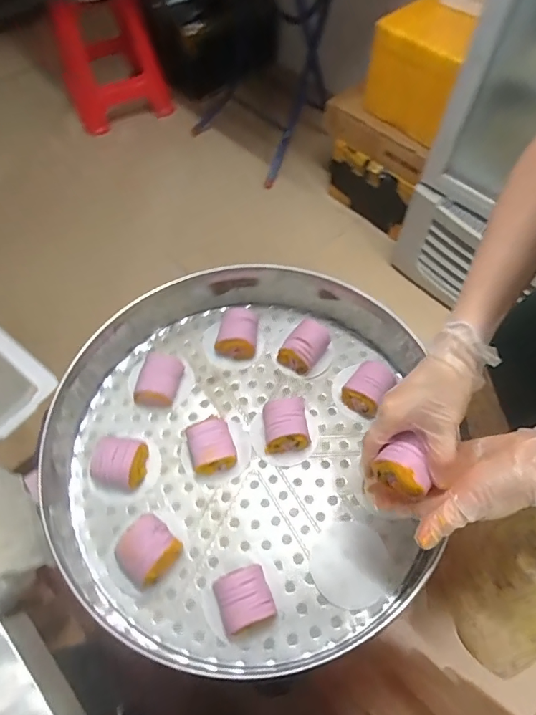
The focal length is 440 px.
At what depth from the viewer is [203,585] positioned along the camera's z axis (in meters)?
0.525

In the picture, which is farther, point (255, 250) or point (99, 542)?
point (255, 250)

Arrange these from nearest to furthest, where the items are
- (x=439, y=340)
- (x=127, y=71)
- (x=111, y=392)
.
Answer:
(x=439, y=340) → (x=111, y=392) → (x=127, y=71)

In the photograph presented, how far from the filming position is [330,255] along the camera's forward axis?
5.429 feet

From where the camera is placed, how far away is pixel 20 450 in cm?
89.8

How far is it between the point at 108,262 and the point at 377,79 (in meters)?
1.228

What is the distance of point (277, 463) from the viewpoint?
1.982 ft

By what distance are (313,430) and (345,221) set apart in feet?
3.936

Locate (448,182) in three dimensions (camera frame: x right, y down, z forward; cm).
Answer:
(48.2, -46.8, 116.8)

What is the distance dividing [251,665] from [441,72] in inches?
56.27

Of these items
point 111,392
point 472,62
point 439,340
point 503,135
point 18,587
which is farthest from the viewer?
point 503,135

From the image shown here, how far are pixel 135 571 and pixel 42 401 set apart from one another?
22.71 inches

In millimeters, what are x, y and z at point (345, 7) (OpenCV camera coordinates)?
(235, -1067, 1332)

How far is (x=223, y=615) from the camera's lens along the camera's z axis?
486mm

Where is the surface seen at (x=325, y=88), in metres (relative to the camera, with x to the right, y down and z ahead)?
(0.201, -0.935, 1.518)

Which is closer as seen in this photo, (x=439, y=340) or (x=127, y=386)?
(x=439, y=340)

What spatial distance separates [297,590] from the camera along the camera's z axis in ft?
1.721

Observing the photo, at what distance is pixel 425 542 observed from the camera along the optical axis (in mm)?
354

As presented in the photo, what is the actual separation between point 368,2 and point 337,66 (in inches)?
7.32

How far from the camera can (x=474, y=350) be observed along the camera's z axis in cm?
36.6

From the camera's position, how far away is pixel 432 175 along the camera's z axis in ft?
3.819

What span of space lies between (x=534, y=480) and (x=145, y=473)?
1.492 ft

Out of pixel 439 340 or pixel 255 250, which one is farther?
pixel 255 250
